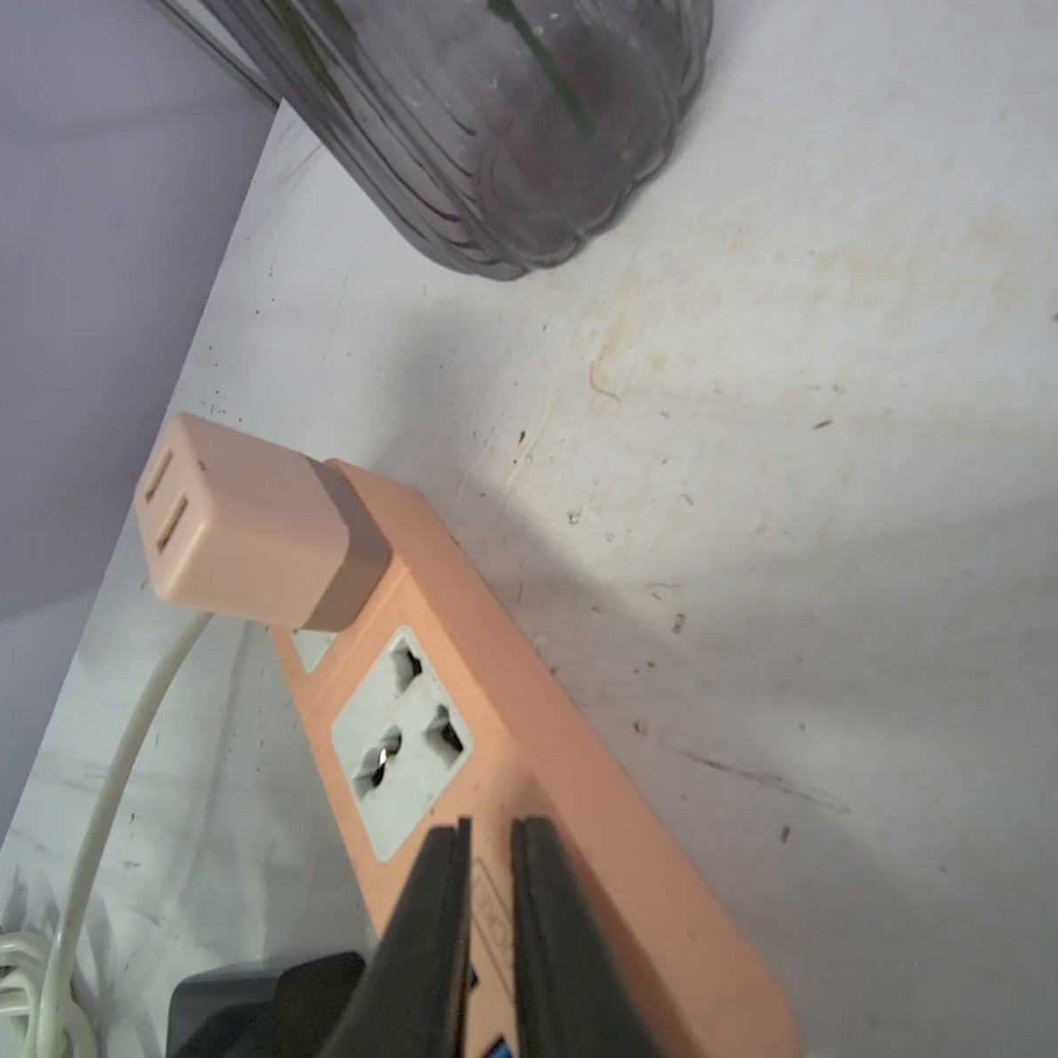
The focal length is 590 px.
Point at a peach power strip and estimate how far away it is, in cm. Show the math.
Position in the image: (446, 729)
Opposite edges: (343, 839), (556, 684)
Span in pixels = √((556 − 343)² + (839 − 684)²) = 263 px
Physical span ≈ 5.6 cm
Distance = focal length × physical span ÷ span in pixels = 590 × 5.6 ÷ 263 = 12.6 cm
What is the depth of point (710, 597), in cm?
12.2
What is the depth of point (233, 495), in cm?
12.2
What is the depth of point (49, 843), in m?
0.316
